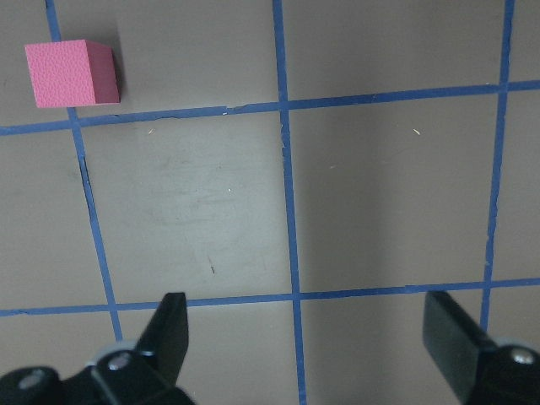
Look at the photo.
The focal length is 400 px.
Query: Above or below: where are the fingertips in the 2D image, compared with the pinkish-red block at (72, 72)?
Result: The fingertips appear below the pinkish-red block at (72, 72) in the 2D image.
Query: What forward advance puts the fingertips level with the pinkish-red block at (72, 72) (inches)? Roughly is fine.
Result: Approximately 9 in.
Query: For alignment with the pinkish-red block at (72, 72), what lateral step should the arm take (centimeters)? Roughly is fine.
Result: Close to 21 cm left.
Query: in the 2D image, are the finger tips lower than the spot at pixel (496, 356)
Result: No.
